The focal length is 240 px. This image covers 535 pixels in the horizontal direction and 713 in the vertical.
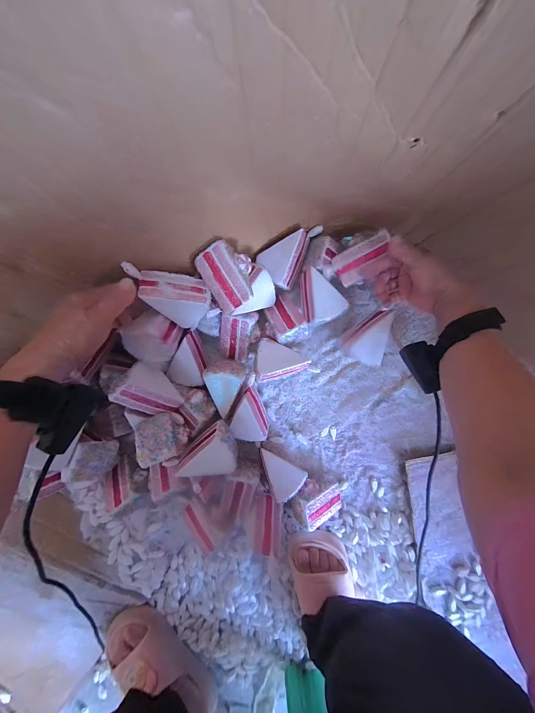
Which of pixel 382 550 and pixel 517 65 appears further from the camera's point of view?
pixel 382 550

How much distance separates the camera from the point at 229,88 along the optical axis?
175 mm

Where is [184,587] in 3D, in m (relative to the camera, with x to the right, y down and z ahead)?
(-0.164, 0.453, 0.472)

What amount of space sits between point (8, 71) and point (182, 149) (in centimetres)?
10.4

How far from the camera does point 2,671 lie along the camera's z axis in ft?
1.60

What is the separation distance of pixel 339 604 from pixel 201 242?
581 mm

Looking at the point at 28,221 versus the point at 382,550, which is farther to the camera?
the point at 382,550

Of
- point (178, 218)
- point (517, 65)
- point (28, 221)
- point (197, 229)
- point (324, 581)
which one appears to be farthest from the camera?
point (324, 581)

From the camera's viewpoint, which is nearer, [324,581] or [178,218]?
[178,218]

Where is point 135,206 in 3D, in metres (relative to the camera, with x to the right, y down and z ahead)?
(-0.137, -0.155, 0.249)

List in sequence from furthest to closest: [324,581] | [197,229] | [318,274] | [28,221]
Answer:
[324,581]
[318,274]
[197,229]
[28,221]

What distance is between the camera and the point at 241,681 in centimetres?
49.6

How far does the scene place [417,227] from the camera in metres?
0.37

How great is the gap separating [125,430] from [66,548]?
0.765ft

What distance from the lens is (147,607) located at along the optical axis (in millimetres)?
462

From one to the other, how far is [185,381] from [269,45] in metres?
0.37

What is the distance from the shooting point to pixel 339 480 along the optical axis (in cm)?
47.6

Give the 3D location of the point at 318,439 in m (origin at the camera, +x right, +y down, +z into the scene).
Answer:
(0.099, 0.162, 0.467)

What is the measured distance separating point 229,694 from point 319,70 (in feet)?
3.17

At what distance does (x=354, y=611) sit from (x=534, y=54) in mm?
593

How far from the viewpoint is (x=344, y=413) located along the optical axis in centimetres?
45.4

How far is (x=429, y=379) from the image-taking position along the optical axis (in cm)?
31.8

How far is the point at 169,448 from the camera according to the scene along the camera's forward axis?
0.34 metres
